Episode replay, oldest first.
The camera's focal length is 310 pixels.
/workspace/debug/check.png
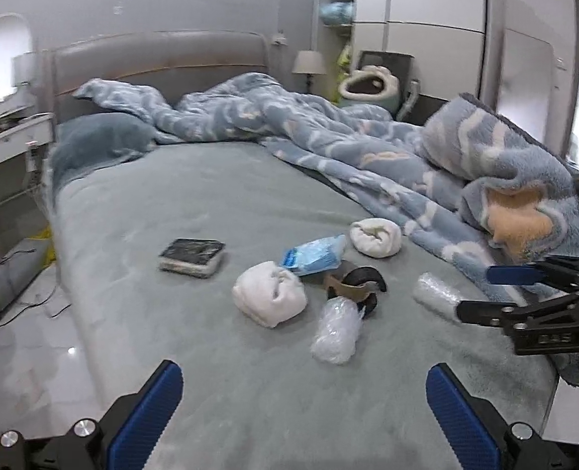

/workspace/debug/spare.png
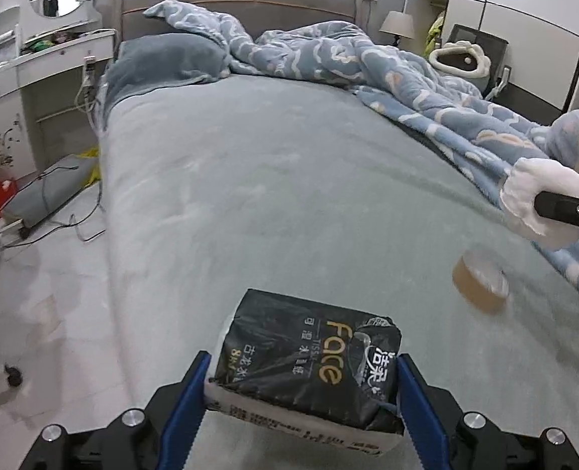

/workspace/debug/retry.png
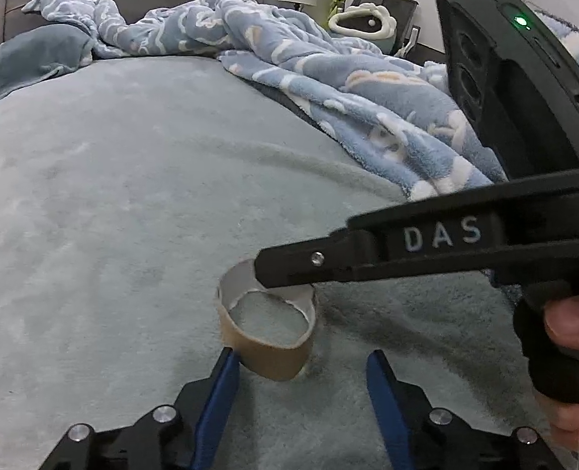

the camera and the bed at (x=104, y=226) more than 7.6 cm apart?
yep

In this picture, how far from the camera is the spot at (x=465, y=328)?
around 15.4 cm

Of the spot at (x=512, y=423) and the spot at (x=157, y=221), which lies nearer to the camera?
the spot at (x=512, y=423)

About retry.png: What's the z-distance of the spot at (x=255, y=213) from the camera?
around 20.3 cm

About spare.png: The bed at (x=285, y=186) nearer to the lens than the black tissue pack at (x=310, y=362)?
nope

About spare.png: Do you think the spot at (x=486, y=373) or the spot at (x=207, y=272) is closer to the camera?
the spot at (x=486, y=373)

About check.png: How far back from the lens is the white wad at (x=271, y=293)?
around 26.8 cm

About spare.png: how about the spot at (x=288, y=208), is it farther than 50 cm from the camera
nope

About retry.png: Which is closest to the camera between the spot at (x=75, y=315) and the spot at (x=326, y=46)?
the spot at (x=75, y=315)

